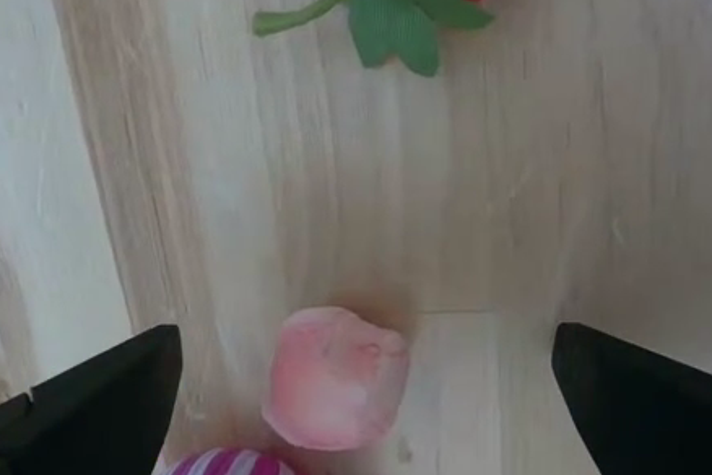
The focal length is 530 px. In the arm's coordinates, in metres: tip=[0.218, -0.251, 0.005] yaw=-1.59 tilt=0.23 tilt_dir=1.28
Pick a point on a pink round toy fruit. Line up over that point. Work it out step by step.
Pink round toy fruit: pixel (340, 360)
Spot straight below the gripper: (373, 352)
Gap right in the image: about -0.006 m
Gap up in the image: about 0.000 m
Image right, in the arm's axes = (cos(yaw), sin(yaw)) = (cos(-1.59), sin(-1.59)) = (-0.019, -1.000)
Image up, in the arm's axes = (-sin(yaw), cos(yaw)) = (1.000, -0.019)
Move = gap right * image right + gap up * image up = -0.006 * (-0.019, -1.000) + 0.000 * (1.000, -0.019) = (0.000, 0.006) m
Target = tip + move = (0.218, -0.251) + (0.000, 0.006) = (0.218, -0.245) m
Distance to move = sqrt(0.000^2 + 0.006^2) = 0.006 m
Lined up to begin with (within 0.02 m)? 0.006 < 0.02, so yes
